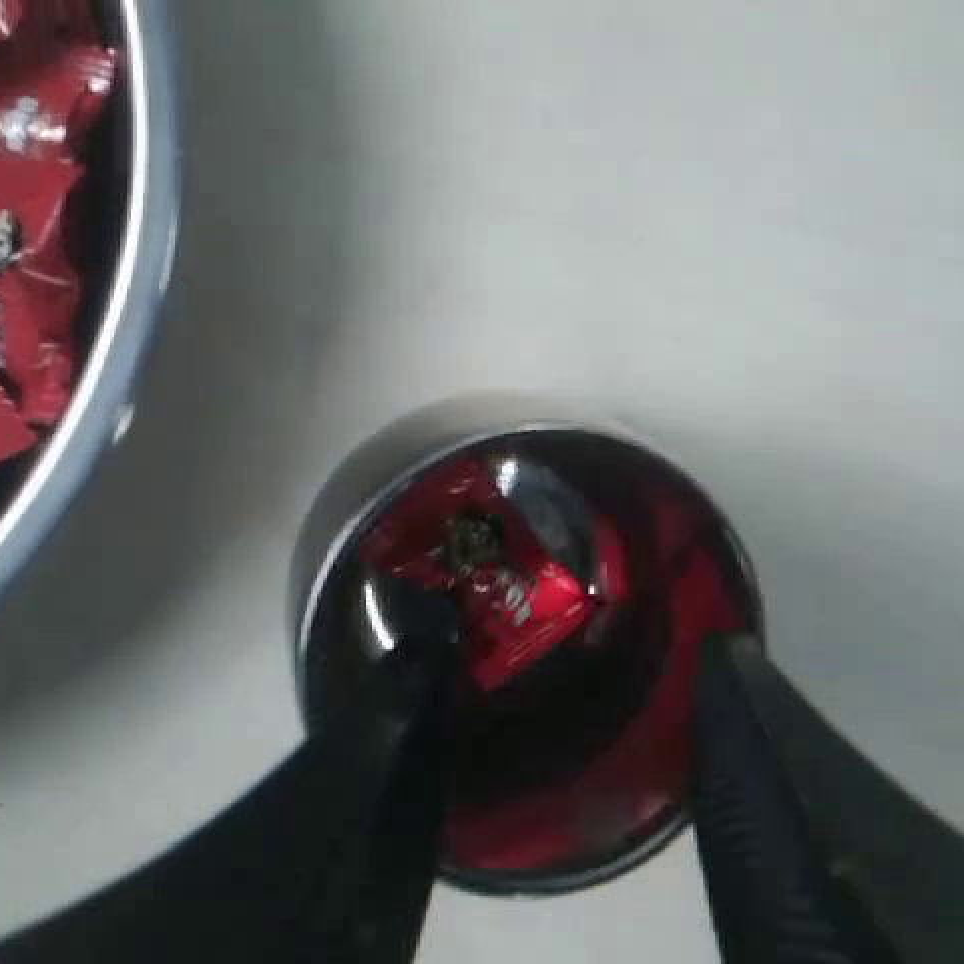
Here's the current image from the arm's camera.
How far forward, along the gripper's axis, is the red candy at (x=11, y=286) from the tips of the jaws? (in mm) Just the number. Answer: 56
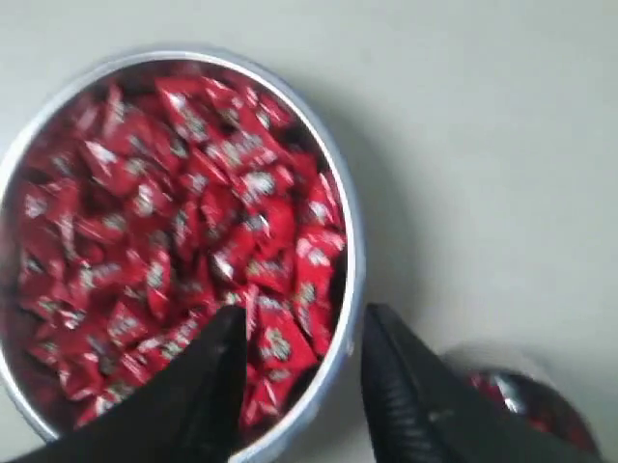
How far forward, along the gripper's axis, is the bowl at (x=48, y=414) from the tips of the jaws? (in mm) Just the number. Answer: 113
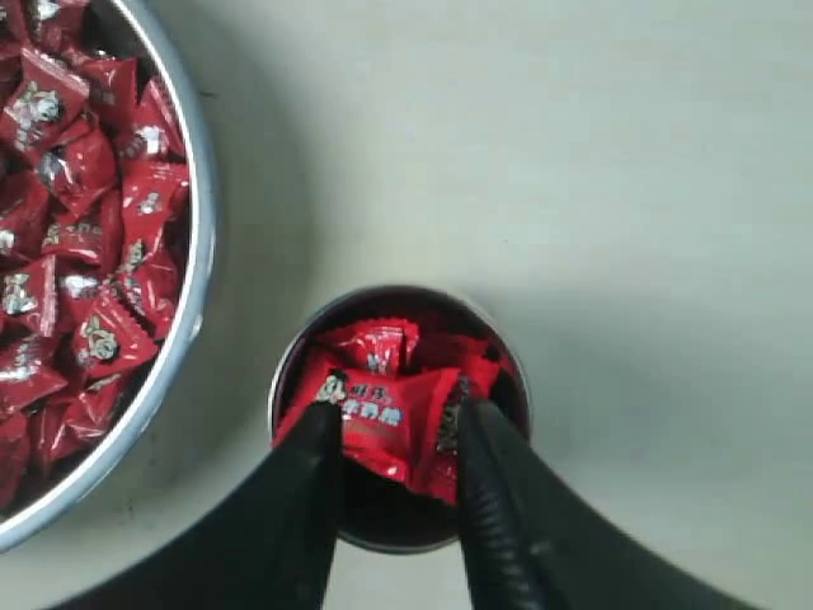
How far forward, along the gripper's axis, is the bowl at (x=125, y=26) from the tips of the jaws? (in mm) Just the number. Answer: 129
